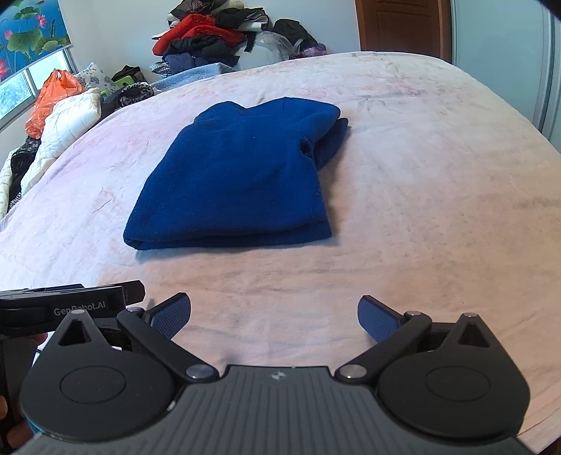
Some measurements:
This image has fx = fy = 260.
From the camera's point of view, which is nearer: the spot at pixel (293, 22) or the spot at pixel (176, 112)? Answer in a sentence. The spot at pixel (176, 112) is nearer.
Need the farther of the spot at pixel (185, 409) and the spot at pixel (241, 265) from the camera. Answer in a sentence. The spot at pixel (241, 265) is more distant.
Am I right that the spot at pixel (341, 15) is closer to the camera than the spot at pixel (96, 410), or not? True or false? false
